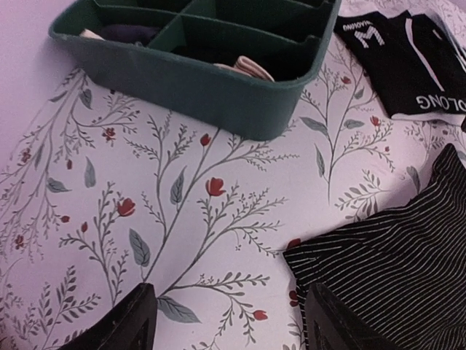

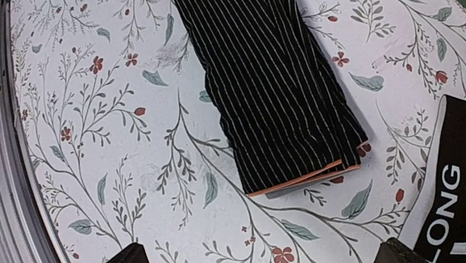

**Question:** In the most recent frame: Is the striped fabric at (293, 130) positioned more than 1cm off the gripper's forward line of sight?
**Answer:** Yep.

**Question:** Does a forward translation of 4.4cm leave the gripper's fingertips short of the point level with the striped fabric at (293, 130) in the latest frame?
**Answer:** Yep.

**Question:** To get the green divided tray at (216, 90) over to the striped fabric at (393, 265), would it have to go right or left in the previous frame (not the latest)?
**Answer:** right

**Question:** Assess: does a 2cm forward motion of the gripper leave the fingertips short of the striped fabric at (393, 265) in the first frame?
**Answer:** Yep.

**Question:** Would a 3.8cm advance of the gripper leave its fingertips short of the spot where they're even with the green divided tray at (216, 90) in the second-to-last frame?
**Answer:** Yep.

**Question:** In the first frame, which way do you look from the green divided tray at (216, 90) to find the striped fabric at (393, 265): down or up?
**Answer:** down

